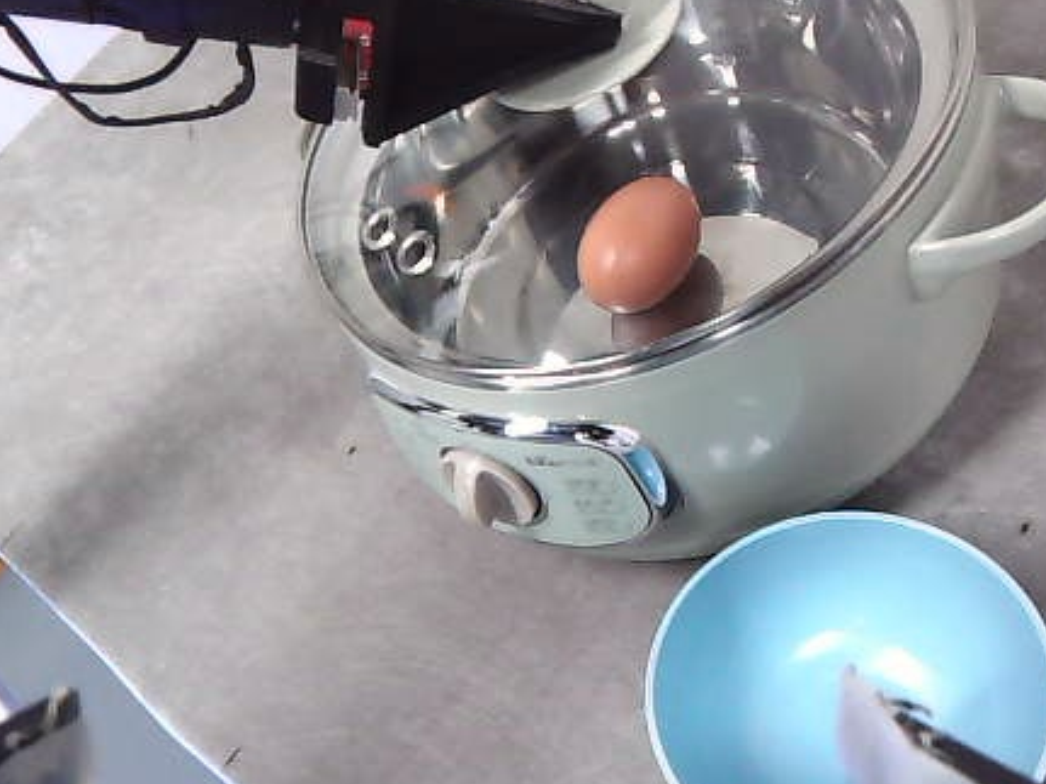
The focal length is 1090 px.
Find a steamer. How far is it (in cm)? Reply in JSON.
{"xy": [748, 418], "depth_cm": 34.4}
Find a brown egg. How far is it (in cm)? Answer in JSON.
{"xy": [639, 239], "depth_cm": 41.7}
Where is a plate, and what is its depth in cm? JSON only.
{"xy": [823, 661], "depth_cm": 38.5}
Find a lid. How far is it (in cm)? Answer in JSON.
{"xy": [823, 76], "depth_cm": 42.7}
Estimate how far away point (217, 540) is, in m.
0.545
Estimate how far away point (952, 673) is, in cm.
36.2
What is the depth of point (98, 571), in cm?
56.5
